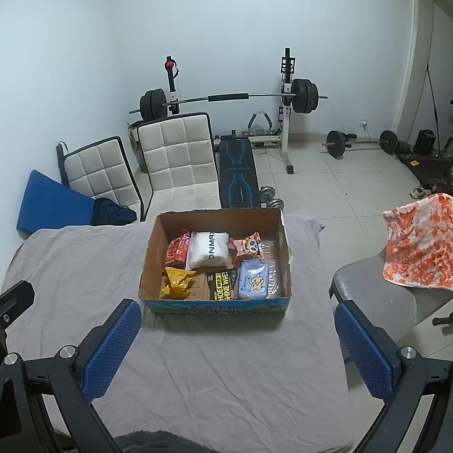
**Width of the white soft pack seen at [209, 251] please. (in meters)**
I'd say 0.105 meters.

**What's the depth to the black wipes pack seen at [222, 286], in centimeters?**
It's about 56.8 centimeters away.

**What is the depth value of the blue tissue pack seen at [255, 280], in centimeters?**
55.1 centimeters or so.

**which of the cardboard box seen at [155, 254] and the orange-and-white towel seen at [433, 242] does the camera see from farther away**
It's the orange-and-white towel.

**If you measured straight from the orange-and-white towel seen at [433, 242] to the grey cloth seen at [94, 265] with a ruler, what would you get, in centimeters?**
The distance is about 121.9 centimeters.

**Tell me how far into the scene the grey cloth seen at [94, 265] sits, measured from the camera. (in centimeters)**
Looks like 64.0 centimeters.

